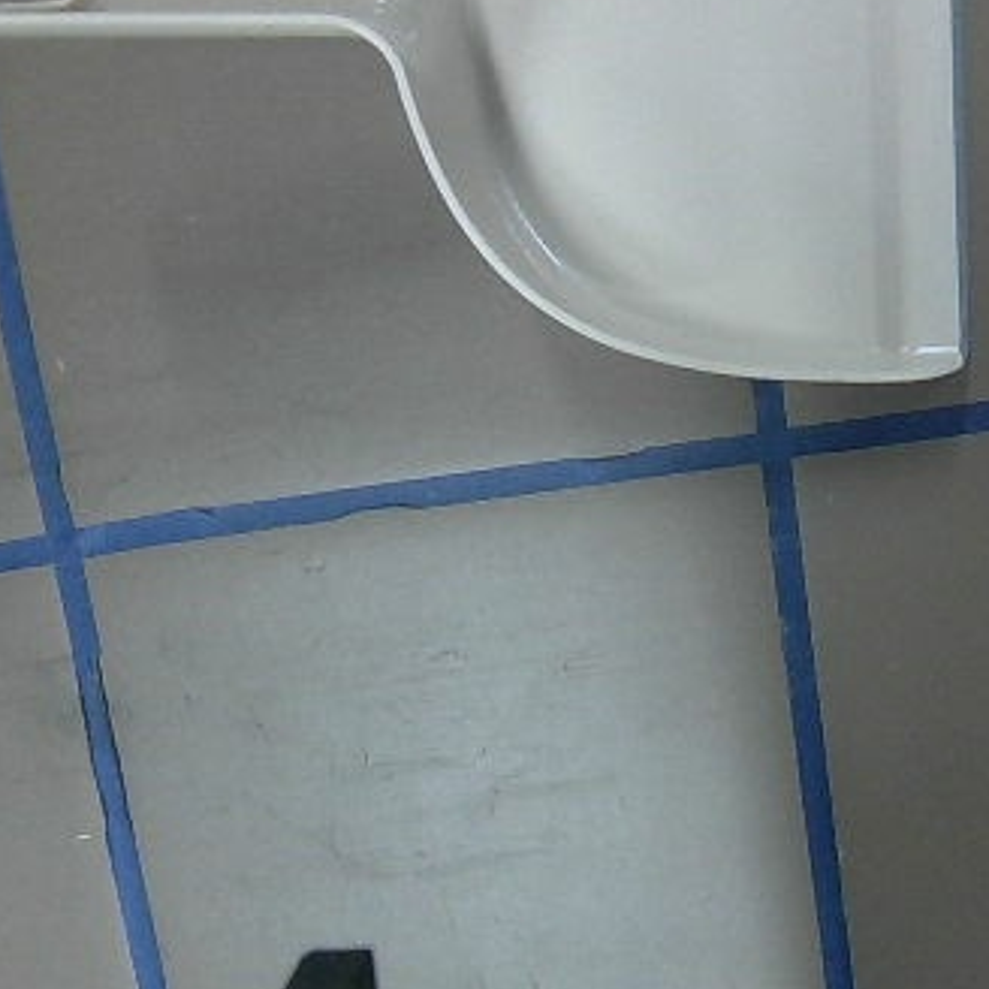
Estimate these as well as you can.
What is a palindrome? A palindrome is a word or phrase that reads the same forwards and backwards.
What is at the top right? A pale, curved plastic piece
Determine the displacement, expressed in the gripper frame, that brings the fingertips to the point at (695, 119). Should be 17 millimetres to the left, 135 millimetres up and 316 millimetres forward.
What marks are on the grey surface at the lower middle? Faint dark scuffs and scratches
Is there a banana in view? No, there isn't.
